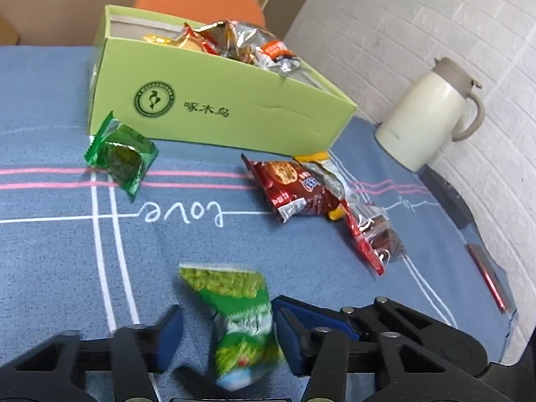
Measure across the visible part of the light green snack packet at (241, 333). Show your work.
True size ~ 6.0 cm
Opposite edges: (219, 267), (257, 380)
Size in the image = sqrt((257 - 219)**2 + (380 - 267)**2) = 119 px
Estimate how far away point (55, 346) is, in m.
0.082
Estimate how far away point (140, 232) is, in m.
0.195
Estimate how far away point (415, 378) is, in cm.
6.4
